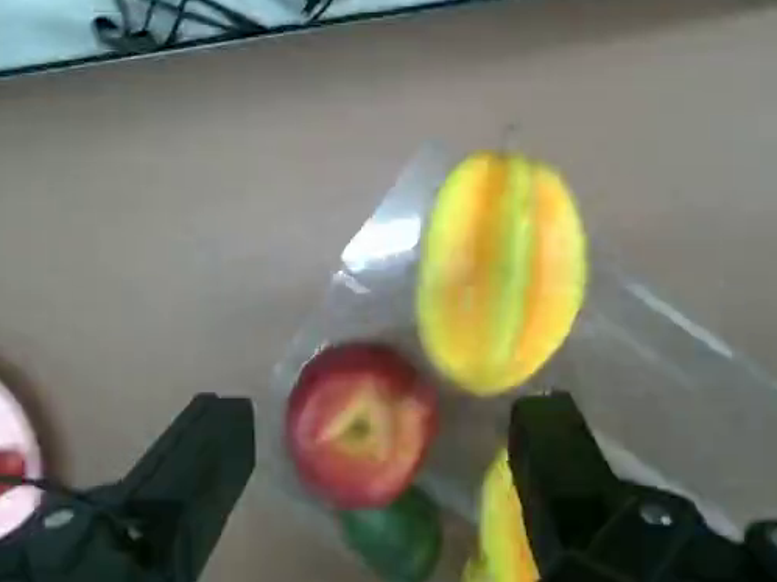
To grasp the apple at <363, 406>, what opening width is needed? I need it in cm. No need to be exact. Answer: 7 cm.
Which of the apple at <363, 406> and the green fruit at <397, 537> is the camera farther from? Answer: The green fruit.
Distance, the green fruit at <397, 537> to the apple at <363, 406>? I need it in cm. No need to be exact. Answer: 12 cm.
